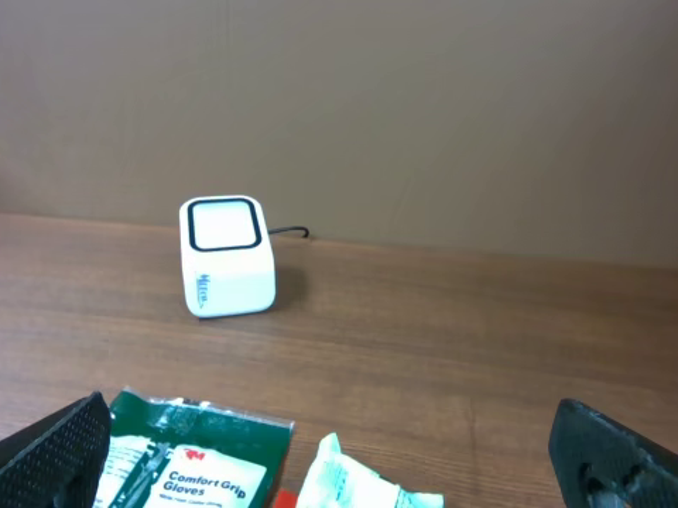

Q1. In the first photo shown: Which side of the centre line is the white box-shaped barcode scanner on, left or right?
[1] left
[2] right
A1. [1]

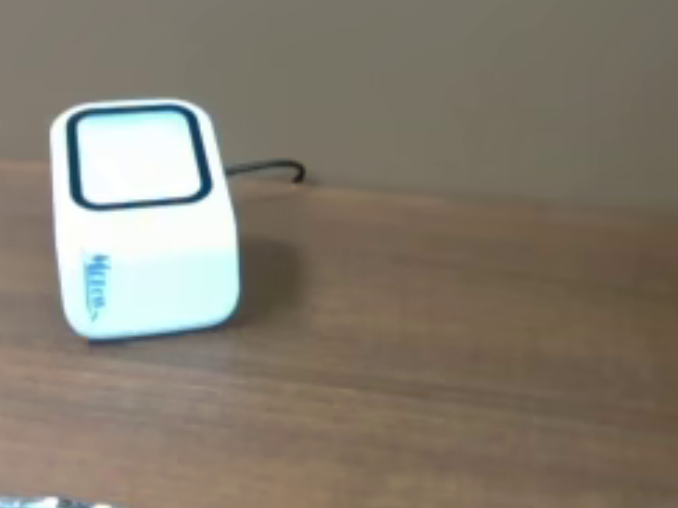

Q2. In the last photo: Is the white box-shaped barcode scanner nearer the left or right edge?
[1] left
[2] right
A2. [1]

